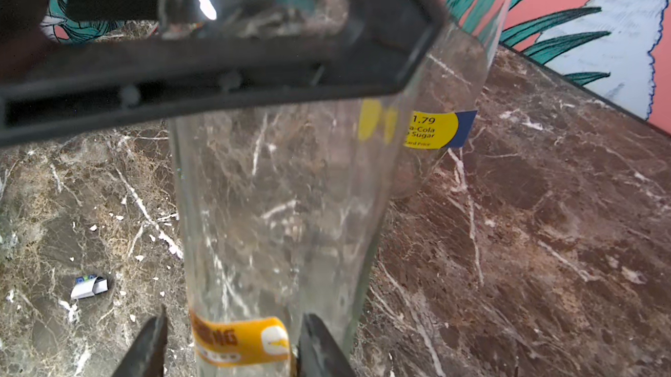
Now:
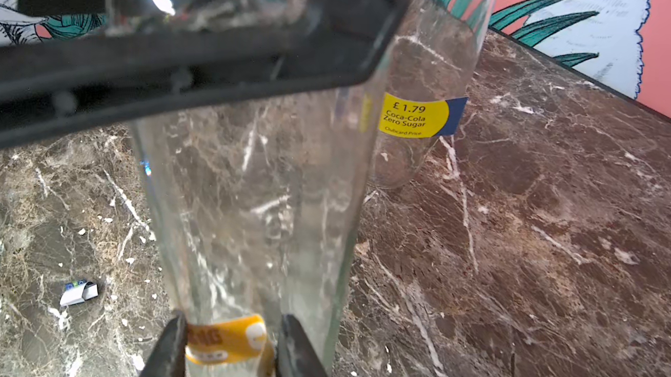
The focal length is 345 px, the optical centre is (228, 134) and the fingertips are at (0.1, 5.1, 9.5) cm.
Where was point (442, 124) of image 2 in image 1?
[451, 136]
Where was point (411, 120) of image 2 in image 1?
[420, 131]
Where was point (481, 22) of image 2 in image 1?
[492, 38]
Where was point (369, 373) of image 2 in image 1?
out of view
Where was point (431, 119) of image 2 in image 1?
[440, 130]
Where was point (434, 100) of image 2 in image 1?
[444, 112]
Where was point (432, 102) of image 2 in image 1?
[442, 114]
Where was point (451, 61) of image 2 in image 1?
[462, 75]
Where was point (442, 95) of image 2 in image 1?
[452, 108]
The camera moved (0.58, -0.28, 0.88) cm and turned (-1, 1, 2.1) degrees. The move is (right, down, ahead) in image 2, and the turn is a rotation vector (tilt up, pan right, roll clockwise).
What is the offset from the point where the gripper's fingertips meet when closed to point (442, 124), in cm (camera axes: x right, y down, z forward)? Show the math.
In image 1: (451, 136)
Lens distortion: small
With the camera's turn undone = (451, 136) rotated by (1, -1, -2.1) degrees = (442, 122)
Shift in y = 122 − 124 = -2 px, too small to triangulate
Depth ≈ 27.0 cm
Right of the camera = (x − centre x) × depth ÷ focal length = (442 − 228) × 27.0 ÷ 345 = 16.7 cm
Down from the camera = (y − centre y) × depth ÷ focal length = (124 − 134) × 27.0 ÷ 345 = -0.8 cm
Offset = (right, down, depth) − fingertips = (16.7, -0.8, 27.0) − (0.1, 5.1, 9.5) = (16.6, -5.9, 17.5) cm
Between the fingers? no
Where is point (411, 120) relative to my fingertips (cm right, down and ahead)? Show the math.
In image 1: (420, 131)
Lens distortion: small
With the camera's turn undone = (420, 131) rotated by (1, -1, -2.1) degrees = (412, 118)
Shift in y = 118 − 120 = -2 px, too small to triangulate
Depth ≈ 27.3 cm
Right of the camera = (x − centre x) × depth ÷ focal length = (411 − 228) × 27.3 ÷ 345 = 14.5 cm
Down from the camera = (y − centre y) × depth ÷ focal length = (120 − 134) × 27.3 ÷ 345 = -1.1 cm
Offset = (right, down, depth) − fingertips = (14.5, -1.1, 27.3) − (0.1, 5.1, 9.5) = (14.4, -6.2, 17.8) cm
Between the fingers? no
